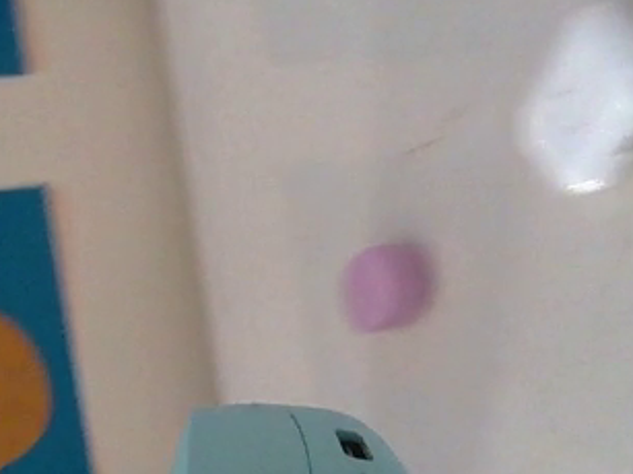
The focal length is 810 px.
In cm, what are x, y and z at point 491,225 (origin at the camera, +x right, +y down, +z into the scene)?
(7.6, -0.4, 35.9)

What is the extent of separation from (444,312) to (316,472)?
0.327 meters

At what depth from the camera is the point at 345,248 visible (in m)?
0.494

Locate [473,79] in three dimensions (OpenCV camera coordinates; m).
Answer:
(0.068, -0.067, 0.363)

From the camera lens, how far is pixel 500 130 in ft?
1.145

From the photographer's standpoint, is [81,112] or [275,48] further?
[81,112]

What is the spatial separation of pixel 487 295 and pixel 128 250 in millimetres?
527

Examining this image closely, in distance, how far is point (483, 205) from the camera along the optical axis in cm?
36.4

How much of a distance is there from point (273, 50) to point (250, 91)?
0.054 m

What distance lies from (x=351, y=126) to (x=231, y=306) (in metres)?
0.296

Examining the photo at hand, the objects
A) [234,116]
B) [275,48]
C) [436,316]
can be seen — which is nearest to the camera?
[436,316]

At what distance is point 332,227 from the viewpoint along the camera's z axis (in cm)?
51.0

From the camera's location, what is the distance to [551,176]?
1.055 feet

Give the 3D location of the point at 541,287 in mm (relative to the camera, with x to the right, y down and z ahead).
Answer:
(91, 21, 332)

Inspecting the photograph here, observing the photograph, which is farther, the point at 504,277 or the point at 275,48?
the point at 275,48

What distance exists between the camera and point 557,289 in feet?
1.064

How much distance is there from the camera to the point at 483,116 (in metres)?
0.359

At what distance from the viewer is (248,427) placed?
88 millimetres

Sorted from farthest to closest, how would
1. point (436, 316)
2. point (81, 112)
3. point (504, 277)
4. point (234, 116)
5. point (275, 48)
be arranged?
point (81, 112)
point (234, 116)
point (275, 48)
point (436, 316)
point (504, 277)

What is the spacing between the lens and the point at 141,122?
84.2cm

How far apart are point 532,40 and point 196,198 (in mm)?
498

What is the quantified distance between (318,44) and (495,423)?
253 millimetres
